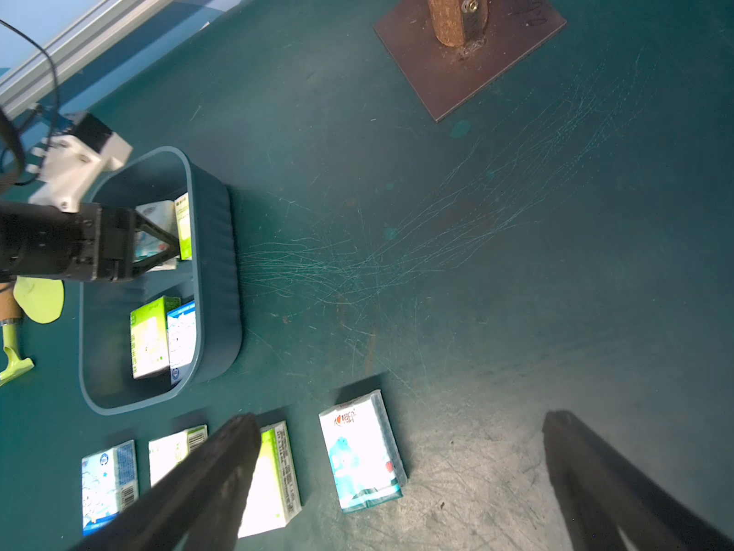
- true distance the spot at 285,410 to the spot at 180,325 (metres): 0.146
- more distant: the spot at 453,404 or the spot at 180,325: spot at 180,325
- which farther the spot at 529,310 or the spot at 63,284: spot at 63,284
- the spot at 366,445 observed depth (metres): 0.262
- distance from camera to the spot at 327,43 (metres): 0.374
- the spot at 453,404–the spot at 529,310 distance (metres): 0.099
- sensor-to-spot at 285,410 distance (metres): 0.327
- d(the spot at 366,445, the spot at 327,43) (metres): 0.414
